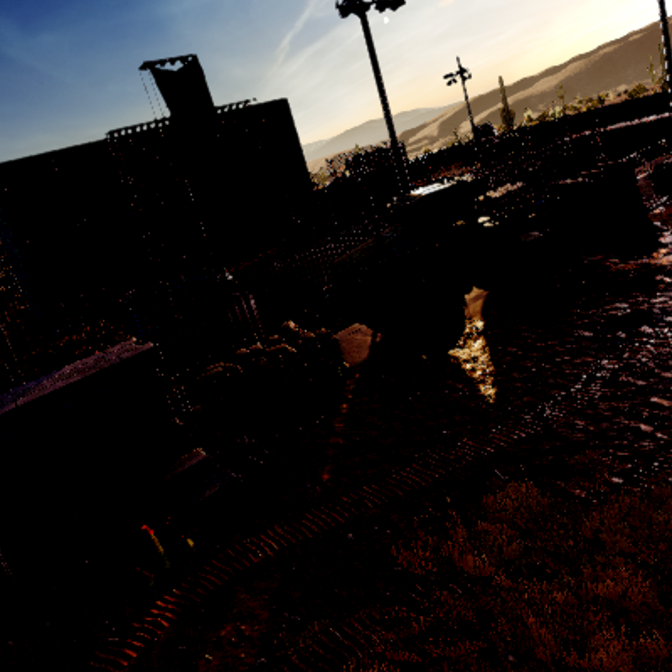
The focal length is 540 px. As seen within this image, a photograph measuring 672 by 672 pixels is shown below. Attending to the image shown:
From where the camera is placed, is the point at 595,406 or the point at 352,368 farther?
the point at 352,368

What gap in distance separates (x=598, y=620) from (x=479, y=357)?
26.8ft

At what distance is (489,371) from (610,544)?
6293mm

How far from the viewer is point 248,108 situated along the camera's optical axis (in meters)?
42.7

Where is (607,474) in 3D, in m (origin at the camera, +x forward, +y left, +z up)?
(9.20, -4.31, -2.15)

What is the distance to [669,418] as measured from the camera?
397 inches

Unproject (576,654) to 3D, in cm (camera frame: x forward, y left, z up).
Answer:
(661, -268, -353)

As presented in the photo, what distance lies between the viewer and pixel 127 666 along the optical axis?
26.5ft

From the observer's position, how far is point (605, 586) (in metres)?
7.09

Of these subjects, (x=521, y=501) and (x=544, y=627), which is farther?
(x=521, y=501)

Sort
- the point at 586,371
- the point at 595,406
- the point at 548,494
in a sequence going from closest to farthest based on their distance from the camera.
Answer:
the point at 548,494
the point at 595,406
the point at 586,371

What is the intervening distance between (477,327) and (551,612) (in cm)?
1011

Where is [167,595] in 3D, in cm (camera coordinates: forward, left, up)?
(915, 282, -424)

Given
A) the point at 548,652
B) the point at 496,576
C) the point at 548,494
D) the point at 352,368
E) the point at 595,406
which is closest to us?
the point at 548,652

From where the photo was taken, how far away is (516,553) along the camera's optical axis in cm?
812

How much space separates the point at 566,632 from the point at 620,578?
1.05 m

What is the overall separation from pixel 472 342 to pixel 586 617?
30.1 feet

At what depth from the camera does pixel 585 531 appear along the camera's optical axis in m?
8.04

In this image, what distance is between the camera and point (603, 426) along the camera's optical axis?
10.4m

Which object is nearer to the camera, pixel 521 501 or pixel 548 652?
pixel 548 652

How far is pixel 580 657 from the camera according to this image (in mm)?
6486

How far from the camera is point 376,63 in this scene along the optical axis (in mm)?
18213

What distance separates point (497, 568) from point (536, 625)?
123 centimetres
